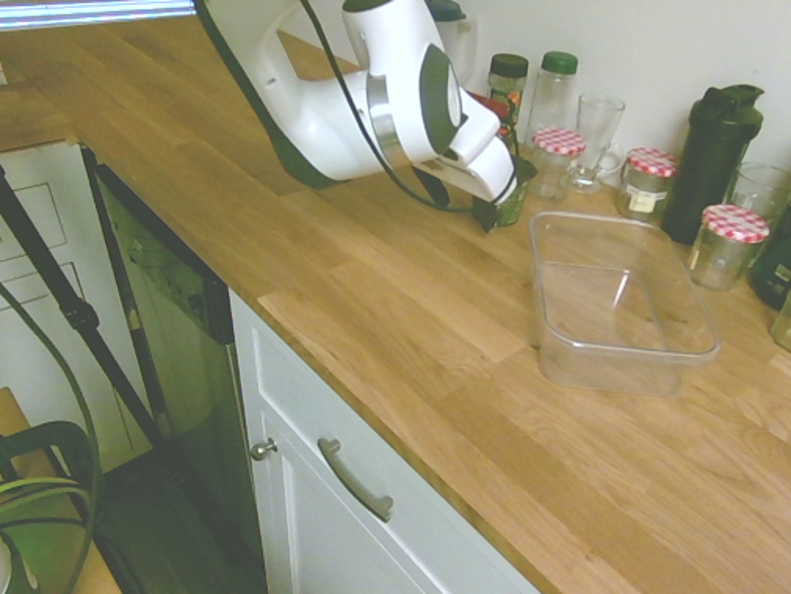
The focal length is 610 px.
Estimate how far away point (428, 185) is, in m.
0.836
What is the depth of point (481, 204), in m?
0.768
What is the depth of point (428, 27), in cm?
58.6
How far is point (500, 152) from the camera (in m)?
0.681
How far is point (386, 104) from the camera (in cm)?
54.5
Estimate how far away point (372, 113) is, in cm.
55.0
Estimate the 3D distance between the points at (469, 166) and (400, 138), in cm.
13.9
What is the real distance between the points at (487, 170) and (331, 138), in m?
0.188
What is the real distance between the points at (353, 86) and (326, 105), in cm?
3.0
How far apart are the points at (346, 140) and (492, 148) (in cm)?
18.4
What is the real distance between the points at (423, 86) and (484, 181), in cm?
16.3
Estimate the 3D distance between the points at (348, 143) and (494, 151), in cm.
18.3
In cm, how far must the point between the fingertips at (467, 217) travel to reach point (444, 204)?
4.1
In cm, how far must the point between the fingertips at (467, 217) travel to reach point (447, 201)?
4.1
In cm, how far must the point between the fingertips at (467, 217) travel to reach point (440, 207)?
4.2
